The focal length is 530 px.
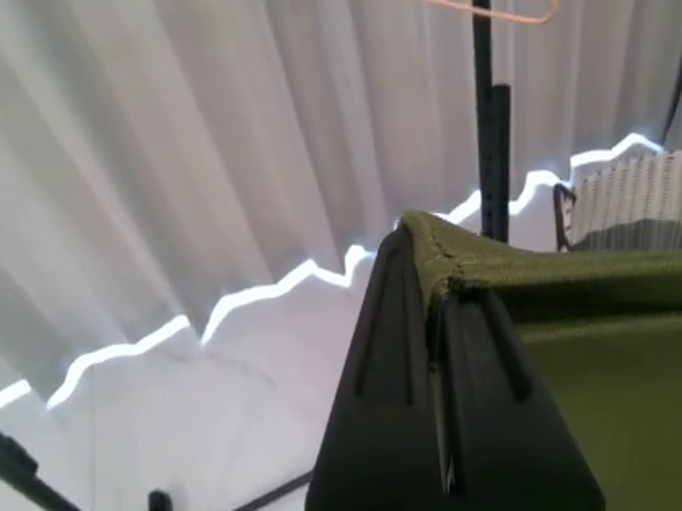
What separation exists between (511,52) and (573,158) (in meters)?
0.499

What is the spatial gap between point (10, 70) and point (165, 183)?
36.7 cm

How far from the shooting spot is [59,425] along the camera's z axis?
135.2cm

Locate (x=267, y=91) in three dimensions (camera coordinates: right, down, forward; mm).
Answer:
(-163, -371, 1211)

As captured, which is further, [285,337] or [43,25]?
[285,337]

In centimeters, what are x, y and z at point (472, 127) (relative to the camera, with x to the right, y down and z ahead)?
(37.8, -36.3, 148.1)

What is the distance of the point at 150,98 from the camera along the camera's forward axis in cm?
113.9

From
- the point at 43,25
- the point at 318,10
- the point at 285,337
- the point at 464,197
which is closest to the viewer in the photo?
the point at 43,25

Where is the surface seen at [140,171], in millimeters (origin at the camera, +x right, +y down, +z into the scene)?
(-450, -189, 1224)

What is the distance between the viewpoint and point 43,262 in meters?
1.271

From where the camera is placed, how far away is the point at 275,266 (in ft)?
4.987

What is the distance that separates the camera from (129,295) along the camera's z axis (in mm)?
1407

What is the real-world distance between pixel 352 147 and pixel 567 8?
68.1 centimetres

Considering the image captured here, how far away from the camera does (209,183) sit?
4.267 ft

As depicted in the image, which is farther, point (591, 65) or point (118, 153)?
point (591, 65)

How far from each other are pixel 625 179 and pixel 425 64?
1.914ft

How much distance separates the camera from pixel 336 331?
4.588ft

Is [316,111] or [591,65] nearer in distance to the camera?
[316,111]

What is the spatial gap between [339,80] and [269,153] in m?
0.244

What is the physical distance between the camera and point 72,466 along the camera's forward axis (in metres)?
1.255

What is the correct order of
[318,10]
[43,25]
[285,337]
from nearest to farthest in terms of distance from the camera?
[43,25] → [318,10] → [285,337]

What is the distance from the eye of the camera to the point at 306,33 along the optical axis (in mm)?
1166

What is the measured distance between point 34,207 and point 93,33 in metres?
0.403
